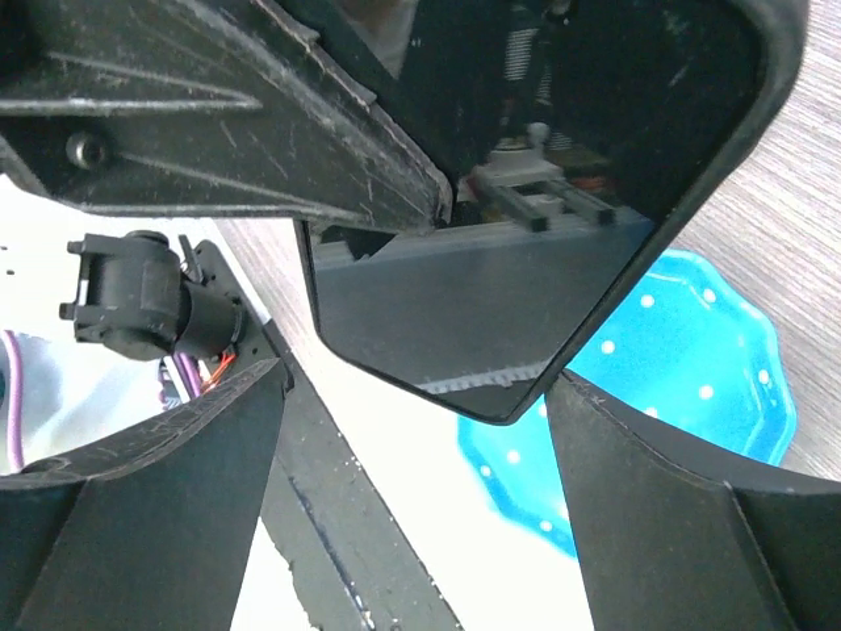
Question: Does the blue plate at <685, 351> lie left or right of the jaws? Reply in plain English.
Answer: In this image, the blue plate at <685, 351> sits on the gripper's right.

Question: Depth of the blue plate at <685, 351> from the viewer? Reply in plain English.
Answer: The blue plate at <685, 351> sits 30.2 centimetres from the camera.

